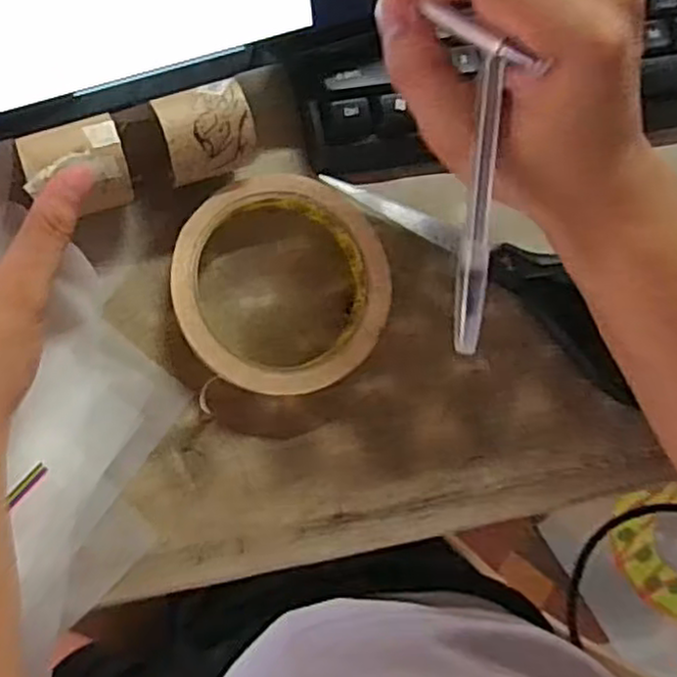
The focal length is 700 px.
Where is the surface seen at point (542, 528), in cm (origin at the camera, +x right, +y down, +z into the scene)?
(27.1, 25.4, 119.1)

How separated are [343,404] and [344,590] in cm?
19.8

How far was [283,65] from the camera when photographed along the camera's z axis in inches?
13.16

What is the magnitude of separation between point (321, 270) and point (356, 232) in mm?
27

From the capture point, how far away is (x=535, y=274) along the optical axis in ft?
1.15

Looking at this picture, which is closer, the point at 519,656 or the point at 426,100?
the point at 426,100

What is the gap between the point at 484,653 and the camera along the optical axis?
1.633 feet

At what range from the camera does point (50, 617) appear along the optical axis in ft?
0.97

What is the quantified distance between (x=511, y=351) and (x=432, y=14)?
0.17 m

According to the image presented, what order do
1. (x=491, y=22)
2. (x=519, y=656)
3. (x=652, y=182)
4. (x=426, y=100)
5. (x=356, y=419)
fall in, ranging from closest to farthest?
1. (x=491, y=22)
2. (x=426, y=100)
3. (x=652, y=182)
4. (x=356, y=419)
5. (x=519, y=656)

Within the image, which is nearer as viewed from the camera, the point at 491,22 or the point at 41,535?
the point at 491,22

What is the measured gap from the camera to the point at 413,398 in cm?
34.2

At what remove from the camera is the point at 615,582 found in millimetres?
1213

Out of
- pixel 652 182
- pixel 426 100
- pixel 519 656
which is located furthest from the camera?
pixel 519 656

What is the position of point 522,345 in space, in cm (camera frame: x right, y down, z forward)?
(7.8, -0.2, 35.4)

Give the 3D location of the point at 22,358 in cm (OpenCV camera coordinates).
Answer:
(-12.1, 0.8, 25.6)

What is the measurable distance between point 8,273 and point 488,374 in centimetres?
21.5

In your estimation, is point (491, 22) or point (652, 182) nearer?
point (491, 22)

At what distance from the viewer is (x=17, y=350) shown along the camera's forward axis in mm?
254

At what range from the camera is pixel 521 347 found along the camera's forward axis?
35.4cm

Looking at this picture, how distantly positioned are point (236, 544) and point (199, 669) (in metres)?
0.20

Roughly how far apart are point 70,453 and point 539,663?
35.3 cm

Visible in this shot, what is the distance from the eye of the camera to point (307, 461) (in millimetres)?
330
